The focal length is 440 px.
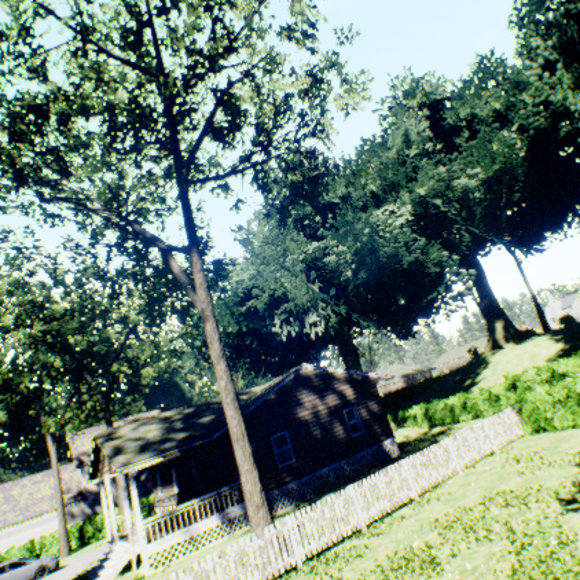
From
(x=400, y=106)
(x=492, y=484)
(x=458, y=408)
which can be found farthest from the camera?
(x=400, y=106)

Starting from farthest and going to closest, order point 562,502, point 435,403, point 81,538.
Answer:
point 81,538, point 435,403, point 562,502

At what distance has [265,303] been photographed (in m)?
35.5

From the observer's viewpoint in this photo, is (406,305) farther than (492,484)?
Yes

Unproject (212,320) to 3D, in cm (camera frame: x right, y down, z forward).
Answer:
(-280, 104, 1652)

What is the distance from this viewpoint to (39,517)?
5117 cm

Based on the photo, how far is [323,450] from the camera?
2567cm

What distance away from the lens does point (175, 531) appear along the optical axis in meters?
22.4

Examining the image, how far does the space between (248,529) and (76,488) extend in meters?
41.2

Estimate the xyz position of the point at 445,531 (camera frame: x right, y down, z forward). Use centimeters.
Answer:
(417, 630, 1206)

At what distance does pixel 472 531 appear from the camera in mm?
11491

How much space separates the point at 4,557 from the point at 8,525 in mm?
14411

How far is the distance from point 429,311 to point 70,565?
30.5 m

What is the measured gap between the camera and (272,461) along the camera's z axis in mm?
24151

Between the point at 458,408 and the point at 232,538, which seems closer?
the point at 232,538

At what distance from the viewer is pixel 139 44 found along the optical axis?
13343mm

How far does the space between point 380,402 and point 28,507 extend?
44.2 meters

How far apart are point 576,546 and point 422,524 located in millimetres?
5171

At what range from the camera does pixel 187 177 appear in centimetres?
1551

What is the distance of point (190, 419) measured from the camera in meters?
25.6

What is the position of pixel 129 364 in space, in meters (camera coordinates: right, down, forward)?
(-14.09, 6.39, 40.85)

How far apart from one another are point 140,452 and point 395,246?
63.9 feet

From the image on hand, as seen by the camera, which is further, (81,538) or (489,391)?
(81,538)
